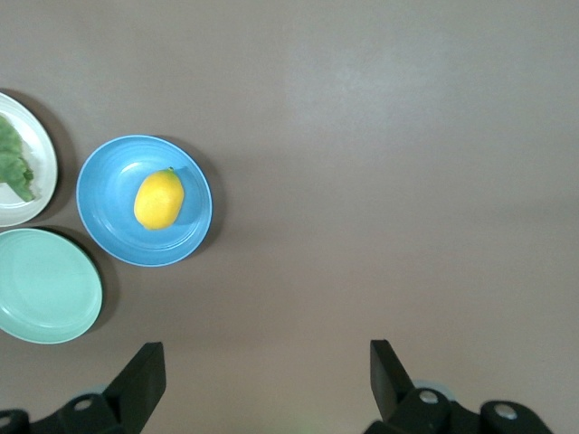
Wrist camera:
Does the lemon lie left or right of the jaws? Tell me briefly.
Left for the lemon.

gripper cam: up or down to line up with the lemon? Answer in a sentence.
The answer is up.

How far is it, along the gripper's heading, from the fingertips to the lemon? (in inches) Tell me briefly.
Looks like 12.1 inches.

